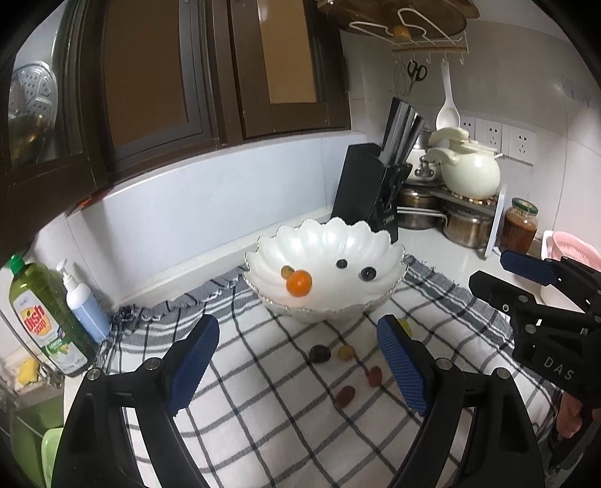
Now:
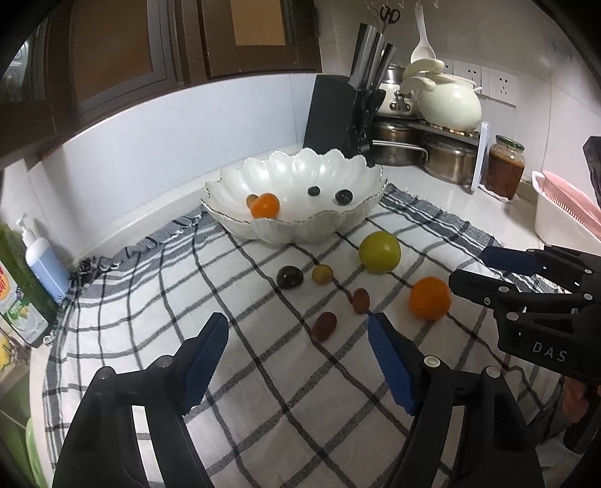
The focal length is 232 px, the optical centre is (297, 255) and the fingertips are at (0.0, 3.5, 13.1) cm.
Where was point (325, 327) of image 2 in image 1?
[345, 397]
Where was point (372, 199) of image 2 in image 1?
[393, 282]
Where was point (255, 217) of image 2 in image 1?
[291, 293]
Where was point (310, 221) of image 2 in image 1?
[341, 313]
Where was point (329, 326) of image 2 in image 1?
[349, 396]
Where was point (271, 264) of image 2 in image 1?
[304, 338]
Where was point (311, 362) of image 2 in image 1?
[333, 423]
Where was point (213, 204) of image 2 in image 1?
[252, 276]
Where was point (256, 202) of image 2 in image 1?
[291, 278]
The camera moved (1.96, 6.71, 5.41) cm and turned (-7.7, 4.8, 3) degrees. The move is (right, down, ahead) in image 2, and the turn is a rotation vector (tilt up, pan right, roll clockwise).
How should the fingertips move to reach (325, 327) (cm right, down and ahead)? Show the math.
Same point in image 1: (345, 397)
Lens distortion: too large to triangulate
Estimated depth ≈ 20.2 cm
Right of the camera ≈ 2.5 cm
Down from the camera ≈ 6.5 cm
Offset = (right, down, depth) − fingertips = (2.5, 6.5, 20.2) − (0.0, 3.5, 13.1) = (2.5, 3.0, 7.1) cm
Between the fingers? no
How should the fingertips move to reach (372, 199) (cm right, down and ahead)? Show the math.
Same point in image 1: (393, 282)
Lens distortion: too large to triangulate
Estimated depth ≈ 26.0 cm
Right of the camera ≈ 8.9 cm
Down from the camera ≈ -6.7 cm
Offset = (right, down, depth) − fingertips = (8.9, -6.7, 26.0) − (0.0, 3.5, 13.1) = (8.9, -10.2, 12.9) cm
Between the fingers? no
